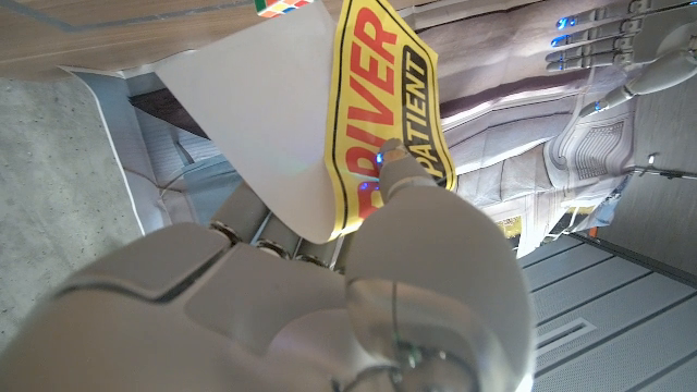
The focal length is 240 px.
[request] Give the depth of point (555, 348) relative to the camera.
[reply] 131.4 centimetres
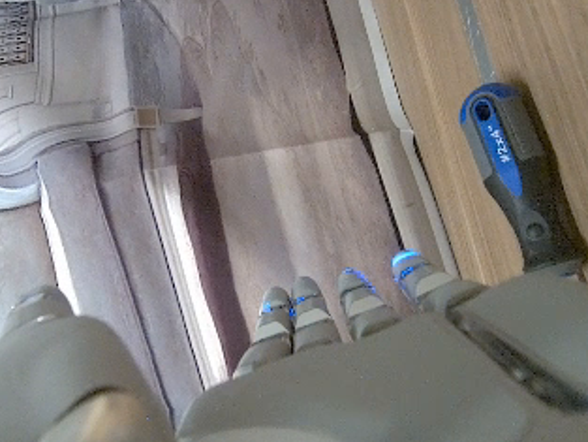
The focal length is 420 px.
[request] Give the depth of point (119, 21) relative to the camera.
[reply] 49.2 centimetres
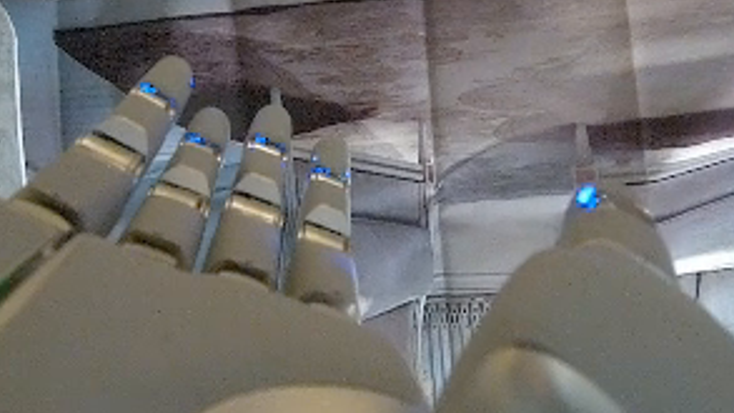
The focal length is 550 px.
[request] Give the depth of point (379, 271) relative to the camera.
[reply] 70.2 centimetres
